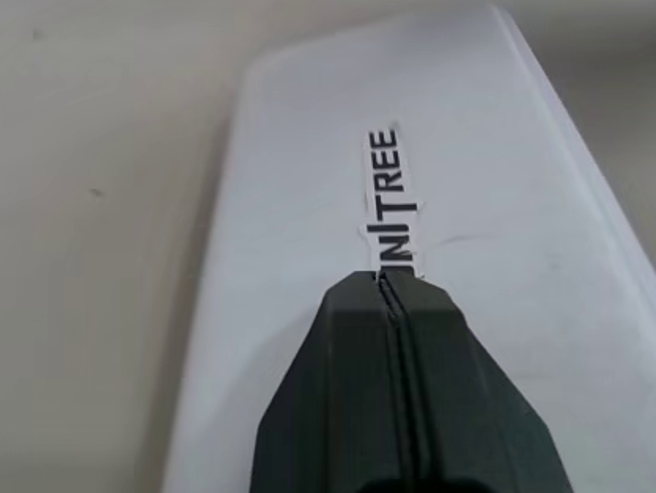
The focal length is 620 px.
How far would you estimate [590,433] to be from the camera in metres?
0.085

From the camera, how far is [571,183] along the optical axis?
11.9 cm

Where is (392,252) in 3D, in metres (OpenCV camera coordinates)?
(0.012, 0.001, 0.115)

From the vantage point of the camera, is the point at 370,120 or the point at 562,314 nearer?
the point at 562,314

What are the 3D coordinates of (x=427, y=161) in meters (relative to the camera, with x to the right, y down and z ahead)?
(0.021, -0.018, 0.132)

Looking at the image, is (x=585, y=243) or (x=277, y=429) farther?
(x=585, y=243)

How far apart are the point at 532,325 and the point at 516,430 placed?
3.6 centimetres

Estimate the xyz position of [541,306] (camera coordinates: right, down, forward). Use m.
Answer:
(0.035, 0.010, 0.101)

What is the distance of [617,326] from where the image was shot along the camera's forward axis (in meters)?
0.095

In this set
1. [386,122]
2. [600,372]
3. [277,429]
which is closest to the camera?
[277,429]

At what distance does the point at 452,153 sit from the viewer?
0.132 m

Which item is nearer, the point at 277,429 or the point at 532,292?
the point at 277,429

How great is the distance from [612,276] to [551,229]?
1.5 cm

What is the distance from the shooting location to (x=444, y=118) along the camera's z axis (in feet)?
0.463

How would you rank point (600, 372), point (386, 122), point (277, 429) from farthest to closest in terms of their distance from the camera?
1. point (386, 122)
2. point (600, 372)
3. point (277, 429)

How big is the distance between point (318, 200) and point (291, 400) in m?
0.071

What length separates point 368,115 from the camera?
0.491 ft

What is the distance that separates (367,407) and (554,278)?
5.5 centimetres

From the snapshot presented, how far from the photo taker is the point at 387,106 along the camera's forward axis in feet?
0.494

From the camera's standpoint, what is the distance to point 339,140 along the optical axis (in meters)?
0.145

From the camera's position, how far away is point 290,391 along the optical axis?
68mm

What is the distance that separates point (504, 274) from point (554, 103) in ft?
0.192

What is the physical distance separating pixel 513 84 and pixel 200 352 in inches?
3.73
